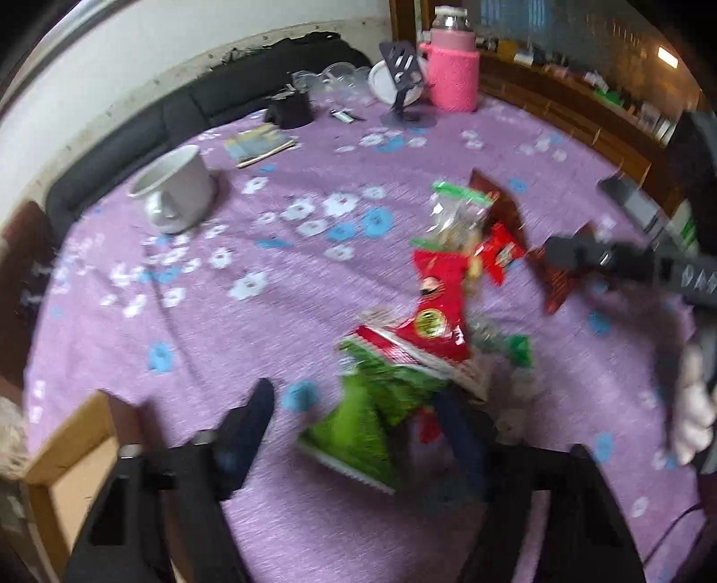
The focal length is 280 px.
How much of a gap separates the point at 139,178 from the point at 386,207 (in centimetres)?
25.8

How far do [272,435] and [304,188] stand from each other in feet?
0.646

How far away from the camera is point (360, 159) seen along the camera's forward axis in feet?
0.837

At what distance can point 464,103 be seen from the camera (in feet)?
1.018

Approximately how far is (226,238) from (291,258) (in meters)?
0.070

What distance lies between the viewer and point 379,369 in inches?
4.64

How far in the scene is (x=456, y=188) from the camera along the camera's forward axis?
156 mm

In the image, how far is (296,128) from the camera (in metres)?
0.332

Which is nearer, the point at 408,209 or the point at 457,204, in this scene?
the point at 457,204

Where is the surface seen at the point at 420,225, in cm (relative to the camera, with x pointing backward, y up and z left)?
(-19.5, 6.3, -5.0)

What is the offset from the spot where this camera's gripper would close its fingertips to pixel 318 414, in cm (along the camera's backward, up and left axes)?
(-0.4, -1.9, 1.8)

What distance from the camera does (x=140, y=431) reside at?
12.4cm

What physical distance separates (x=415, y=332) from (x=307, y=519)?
10.7 centimetres

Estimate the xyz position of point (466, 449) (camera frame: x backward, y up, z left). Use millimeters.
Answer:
(-76, -45, -36)

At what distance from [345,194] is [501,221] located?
4.93 inches

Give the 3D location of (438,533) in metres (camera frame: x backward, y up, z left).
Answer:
(-0.095, -0.108, -0.040)

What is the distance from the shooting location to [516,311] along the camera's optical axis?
152 millimetres

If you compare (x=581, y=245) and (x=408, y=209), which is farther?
(x=408, y=209)

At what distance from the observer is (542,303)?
0.153 meters

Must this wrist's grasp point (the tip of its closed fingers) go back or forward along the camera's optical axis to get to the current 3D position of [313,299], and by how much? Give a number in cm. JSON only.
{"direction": "forward", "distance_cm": 3.8}

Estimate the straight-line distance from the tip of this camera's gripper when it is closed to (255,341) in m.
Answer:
0.067

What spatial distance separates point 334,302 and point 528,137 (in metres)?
0.368

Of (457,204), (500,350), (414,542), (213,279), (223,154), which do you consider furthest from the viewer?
(223,154)

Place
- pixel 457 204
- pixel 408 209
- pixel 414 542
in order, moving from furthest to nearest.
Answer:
pixel 408 209 → pixel 457 204 → pixel 414 542

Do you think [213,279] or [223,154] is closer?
[213,279]

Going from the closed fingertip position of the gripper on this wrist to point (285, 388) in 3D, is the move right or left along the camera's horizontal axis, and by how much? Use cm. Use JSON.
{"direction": "left", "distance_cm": 3.7}

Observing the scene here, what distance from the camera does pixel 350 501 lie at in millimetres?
109
